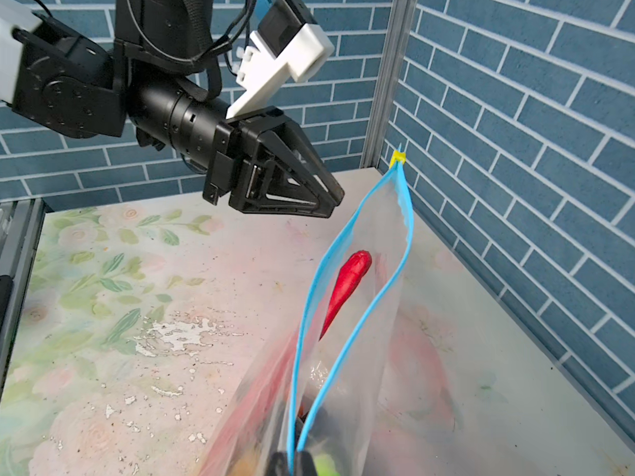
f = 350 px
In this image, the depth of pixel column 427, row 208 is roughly 76.1 cm.
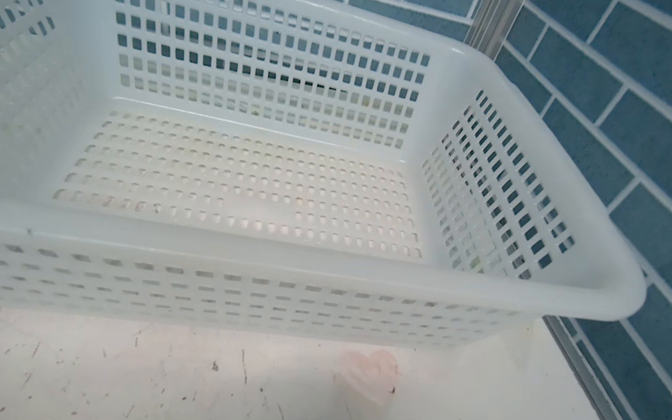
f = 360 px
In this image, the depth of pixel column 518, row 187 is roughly 24.8 cm.
